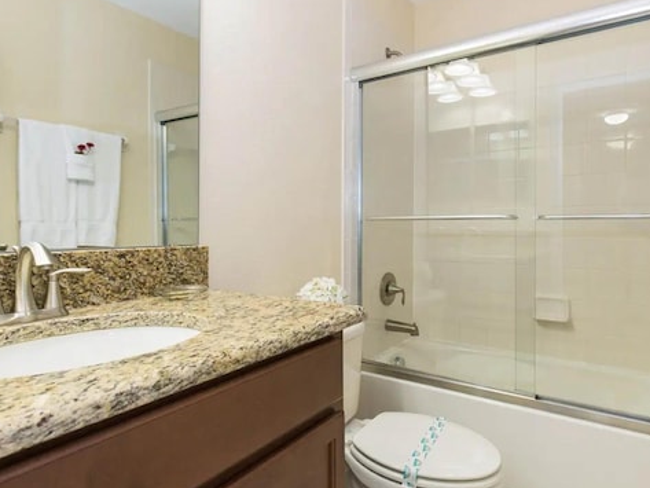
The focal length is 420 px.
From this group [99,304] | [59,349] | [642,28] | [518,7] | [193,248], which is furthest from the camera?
[518,7]

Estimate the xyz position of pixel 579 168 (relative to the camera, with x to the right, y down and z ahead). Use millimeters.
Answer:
(1224, -365, 2009)

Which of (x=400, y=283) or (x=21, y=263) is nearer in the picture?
(x=21, y=263)

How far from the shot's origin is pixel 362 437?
4.19 feet

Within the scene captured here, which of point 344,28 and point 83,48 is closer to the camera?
point 83,48

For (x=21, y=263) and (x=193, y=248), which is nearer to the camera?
(x=21, y=263)

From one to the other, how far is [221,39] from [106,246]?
74 centimetres

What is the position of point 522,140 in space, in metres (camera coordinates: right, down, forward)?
(0.97, -0.51, 2.05)

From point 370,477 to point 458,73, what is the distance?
175 cm

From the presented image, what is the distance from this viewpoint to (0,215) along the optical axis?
2.75 feet

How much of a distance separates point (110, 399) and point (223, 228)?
0.89 meters

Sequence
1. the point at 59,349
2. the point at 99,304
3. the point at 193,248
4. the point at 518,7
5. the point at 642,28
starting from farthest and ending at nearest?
the point at 518,7, the point at 642,28, the point at 193,248, the point at 99,304, the point at 59,349

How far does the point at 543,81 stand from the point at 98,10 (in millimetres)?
1900

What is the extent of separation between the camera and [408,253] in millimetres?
2244

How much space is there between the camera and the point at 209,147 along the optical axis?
50.1 inches

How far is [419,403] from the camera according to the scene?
1702mm

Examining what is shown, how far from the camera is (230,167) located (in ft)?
4.34

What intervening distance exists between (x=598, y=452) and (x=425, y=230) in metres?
1.22

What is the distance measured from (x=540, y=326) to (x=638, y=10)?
1.37m

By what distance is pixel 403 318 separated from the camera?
219cm

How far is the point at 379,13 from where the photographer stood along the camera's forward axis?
2.12 metres

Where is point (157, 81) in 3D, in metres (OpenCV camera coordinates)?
(-0.45, -0.44, 1.14)

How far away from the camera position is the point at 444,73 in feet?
6.51
